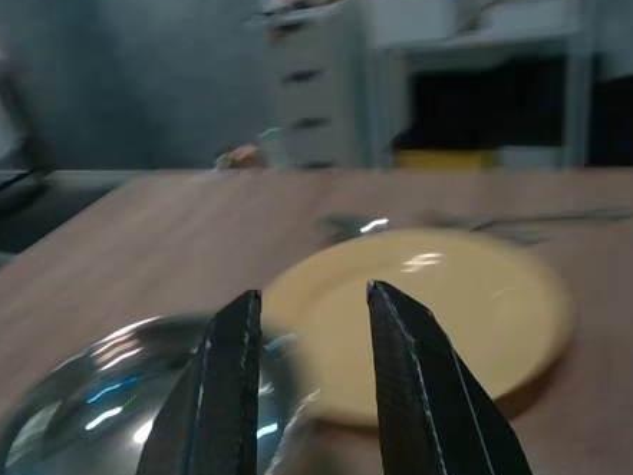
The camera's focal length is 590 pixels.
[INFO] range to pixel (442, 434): 3 inches
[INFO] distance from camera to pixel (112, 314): 22 inches
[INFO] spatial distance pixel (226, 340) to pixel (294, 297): 16 inches
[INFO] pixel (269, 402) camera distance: 13 inches
